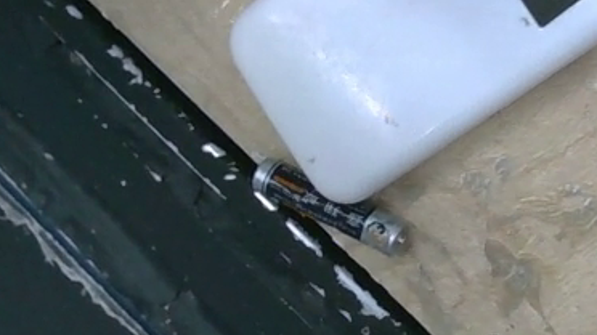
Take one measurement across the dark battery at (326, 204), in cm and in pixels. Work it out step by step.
Physical span ≈ 4.4 cm
Endpoints: (255, 171), (408, 243)
Span in pixels = sqrt((408 - 255)^2 + (243 - 171)^2) = 169 px
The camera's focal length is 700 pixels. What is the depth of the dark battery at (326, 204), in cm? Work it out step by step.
Distance = focal length * physical span / span in pixels = 700 * 4.4 / 169 = 18.2 cm
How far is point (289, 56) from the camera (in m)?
0.162
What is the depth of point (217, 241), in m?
0.200
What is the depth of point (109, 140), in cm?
20.3
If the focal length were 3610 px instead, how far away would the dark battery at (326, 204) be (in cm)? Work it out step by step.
Distance = focal length * physical span / span in pixels = 3610 * 4.4 / 169 = 94.0 cm
